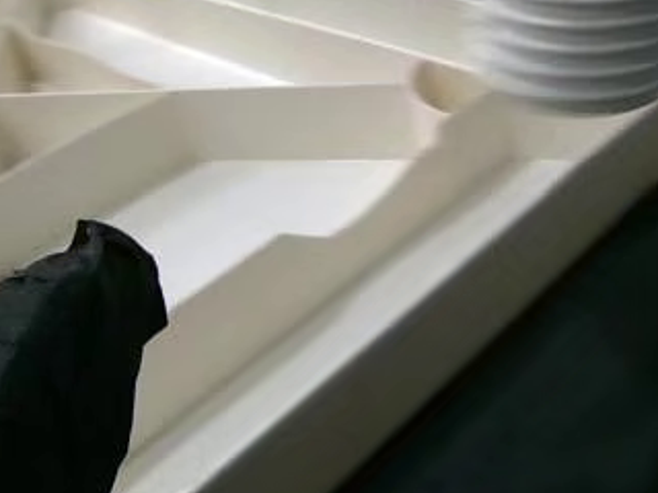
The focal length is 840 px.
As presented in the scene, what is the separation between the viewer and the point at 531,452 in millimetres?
203

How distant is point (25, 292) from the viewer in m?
0.083

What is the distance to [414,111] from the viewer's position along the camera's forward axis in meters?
0.298

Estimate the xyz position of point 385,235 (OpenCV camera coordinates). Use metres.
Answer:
(0.017, -0.004, 0.244)

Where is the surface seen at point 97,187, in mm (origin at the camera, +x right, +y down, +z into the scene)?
(-85, -22, 313)

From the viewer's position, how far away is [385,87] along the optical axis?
0.989 feet

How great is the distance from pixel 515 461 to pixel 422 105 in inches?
5.34

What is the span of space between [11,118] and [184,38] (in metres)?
0.114

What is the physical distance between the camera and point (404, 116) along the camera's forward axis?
11.89 inches

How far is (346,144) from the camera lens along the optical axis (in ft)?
1.032

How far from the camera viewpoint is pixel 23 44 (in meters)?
0.428

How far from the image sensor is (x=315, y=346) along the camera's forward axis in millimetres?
220

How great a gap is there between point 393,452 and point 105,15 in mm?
373

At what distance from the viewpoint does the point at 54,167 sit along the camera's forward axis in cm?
30.4

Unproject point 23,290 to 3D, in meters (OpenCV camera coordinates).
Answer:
(-0.029, 0.004, 0.083)

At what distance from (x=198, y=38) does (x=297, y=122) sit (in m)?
0.134
